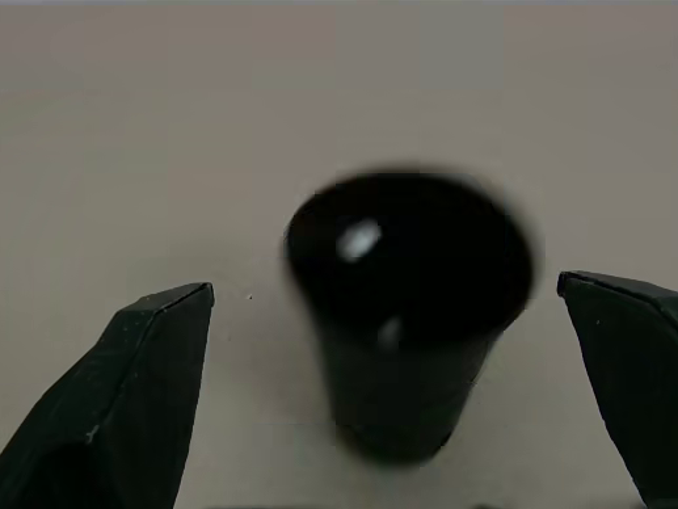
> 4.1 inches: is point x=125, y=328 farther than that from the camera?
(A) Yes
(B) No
B
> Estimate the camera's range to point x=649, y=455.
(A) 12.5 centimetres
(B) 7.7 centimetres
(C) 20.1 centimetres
B
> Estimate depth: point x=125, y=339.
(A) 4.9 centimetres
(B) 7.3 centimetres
B
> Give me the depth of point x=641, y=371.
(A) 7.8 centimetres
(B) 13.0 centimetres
A
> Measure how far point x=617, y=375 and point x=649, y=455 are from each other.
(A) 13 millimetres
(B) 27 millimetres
A
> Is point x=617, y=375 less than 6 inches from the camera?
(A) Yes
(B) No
A
